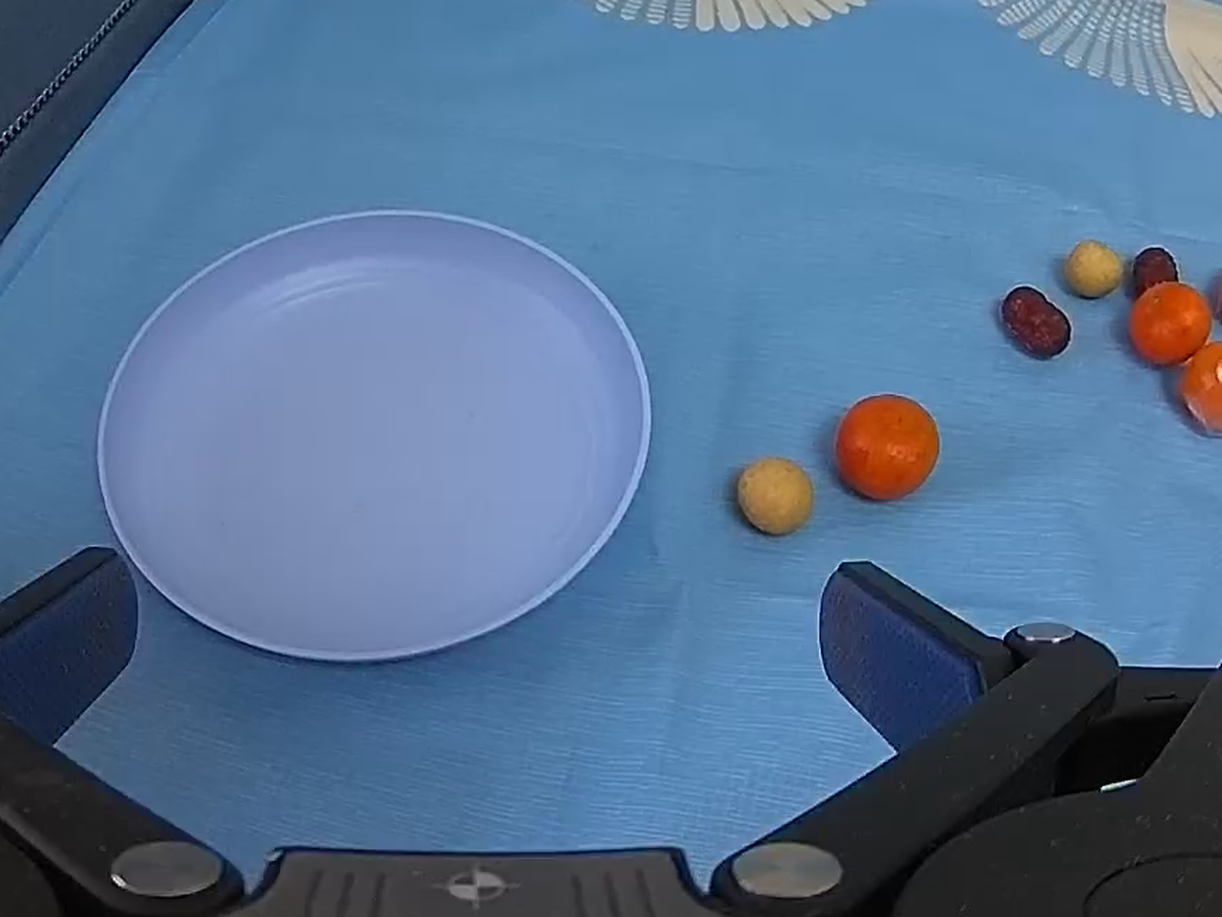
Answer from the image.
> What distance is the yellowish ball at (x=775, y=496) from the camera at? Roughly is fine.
14 in
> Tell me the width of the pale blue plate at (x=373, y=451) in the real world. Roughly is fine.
8 in
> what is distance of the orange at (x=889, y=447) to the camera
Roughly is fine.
14 in
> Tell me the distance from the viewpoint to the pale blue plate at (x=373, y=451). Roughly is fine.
15 in
